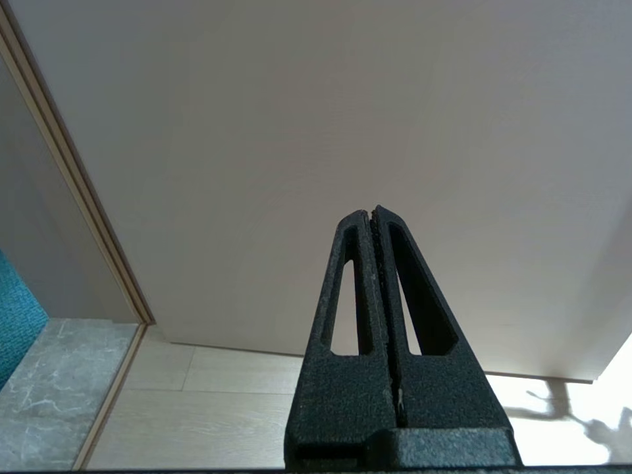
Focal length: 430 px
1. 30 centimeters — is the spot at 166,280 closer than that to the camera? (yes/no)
No
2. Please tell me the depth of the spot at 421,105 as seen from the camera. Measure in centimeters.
53.5
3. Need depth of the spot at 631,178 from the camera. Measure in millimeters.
556
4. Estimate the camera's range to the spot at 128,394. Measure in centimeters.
88.4
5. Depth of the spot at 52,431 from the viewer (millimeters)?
817
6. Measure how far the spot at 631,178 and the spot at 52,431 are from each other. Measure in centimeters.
105.8
